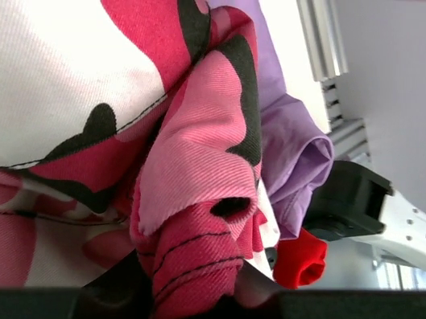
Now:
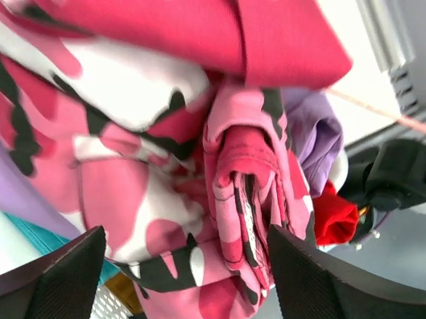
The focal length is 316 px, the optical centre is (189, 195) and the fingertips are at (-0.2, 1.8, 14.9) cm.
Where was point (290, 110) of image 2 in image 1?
[263, 120]
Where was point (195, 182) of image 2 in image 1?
[117, 235]
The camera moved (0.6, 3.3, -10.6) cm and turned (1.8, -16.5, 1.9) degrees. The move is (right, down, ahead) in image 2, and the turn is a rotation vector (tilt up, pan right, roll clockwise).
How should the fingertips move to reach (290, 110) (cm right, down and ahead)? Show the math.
Same point in image 1: (263, 120)
Lens distortion: small
With the camera's turn undone = (263, 120) rotated by (-1.8, 16.5, -1.9) degrees = (365, 118)
Parallax in x = 365 − 290 = 75 px
Pixels from centre = 365 − 189 = 176 px
Depth = (focal length × move right − pixels from centre × move ahead) ÷ parallax = (316 × 0.6 − 176 × (-10.6)) ÷ 75 = (189.6 − (-1865.6)) ÷ 75 = 2055.2 ÷ 75 = 27.4 cm
Right of the camera = (x − centre x) × depth ÷ focal length = (290 − 189) × 27.4 ÷ 316 = 8.8 cm
Down from the camera = (y − centre y) × depth ÷ focal length = (110 − 195) × 27.4 ÷ 316 = -7.4 cm
Offset = (right, down, depth) − fingertips = (8.8, -7.4, 27.4) − (-0.2, 1.8, 14.9) = (9.0, -9.2, 12.5) cm
Between the fingers? no
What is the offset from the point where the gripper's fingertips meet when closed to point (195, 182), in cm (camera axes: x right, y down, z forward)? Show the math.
Same point in image 1: (117, 235)
Lens distortion: small
With the camera's turn undone = (117, 235) rotated by (-1.8, 16.5, -1.9) degrees = (211, 245)
Parallax in y = 245 − 182 = 63 px
Pixels from centre = 245 − 195 = 50 px
Depth = (focal length × move down − pixels from centre × move ahead) ÷ parallax = (316 × 3.3 − 50 × (-10.6)) ÷ 63 = (1042.8 − (-530)) ÷ 63 = 1572.8 ÷ 63 = 25.0 cm
Right of the camera = (x − centre x) × depth ÷ focal length = (195 − 189) × 25.0 ÷ 316 = 0.5 cm
Down from the camera = (y − centre y) × depth ÷ focal length = (182 − 195) × 25.0 ÷ 316 = -1.0 cm
Offset = (right, down, depth) − fingertips = (0.5, -1.0, 25.0) − (-0.2, 1.8, 14.9) = (0.7, -2.8, 10.1) cm
Between the fingers? no
